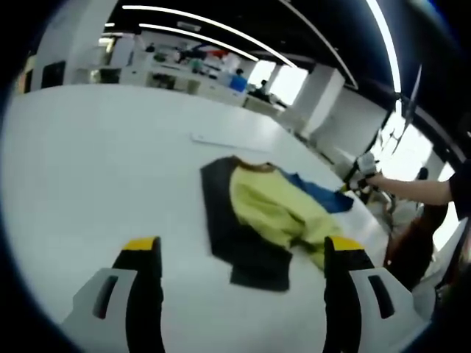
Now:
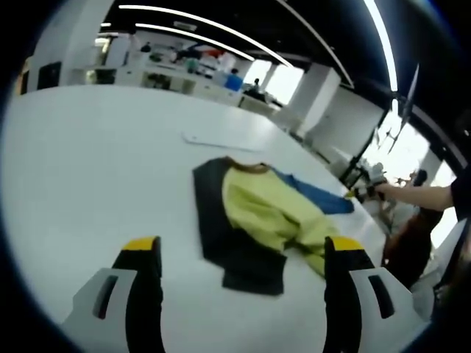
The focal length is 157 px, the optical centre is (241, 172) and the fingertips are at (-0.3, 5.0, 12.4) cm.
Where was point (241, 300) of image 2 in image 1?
[248, 296]
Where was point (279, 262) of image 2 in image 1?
[285, 259]
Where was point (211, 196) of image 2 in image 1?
[219, 194]
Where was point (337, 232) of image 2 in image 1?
[341, 232]
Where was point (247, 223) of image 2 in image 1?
[254, 221]
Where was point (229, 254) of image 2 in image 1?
[237, 251]
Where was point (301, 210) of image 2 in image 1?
[305, 209]
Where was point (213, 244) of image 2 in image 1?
[222, 241]
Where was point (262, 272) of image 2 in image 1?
[268, 268]
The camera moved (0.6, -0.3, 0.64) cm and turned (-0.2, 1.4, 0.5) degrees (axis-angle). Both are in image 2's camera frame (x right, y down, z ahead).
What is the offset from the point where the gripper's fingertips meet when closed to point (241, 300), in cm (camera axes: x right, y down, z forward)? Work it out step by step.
Same point in image 1: (248, 296)
Lens distortion: too large to triangulate
Depth by eye ≈ 14.3 cm
Right of the camera ≈ 0.0 cm
Down from the camera ≈ 15.5 cm
From the fingertips = (right, down, depth) - fingertips = (0.0, 15.5, 14.3) - (-0.3, 5.0, 12.4) = (0.3, 10.5, 1.9) cm
Is that point where the fingertips would close? no
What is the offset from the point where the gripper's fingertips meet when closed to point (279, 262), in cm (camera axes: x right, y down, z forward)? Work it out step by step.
Same point in image 1: (285, 259)
Lens distortion: too large to triangulate
Depth by eye ≈ 20.0 cm
Right of the camera ≈ 5.6 cm
Down from the camera ≈ 13.4 cm
From the fingertips = (right, down, depth) - fingertips = (5.6, 13.4, 20.0) - (-0.3, 5.0, 12.4) = (5.9, 8.4, 7.6) cm
Is that point where the fingertips would close? no
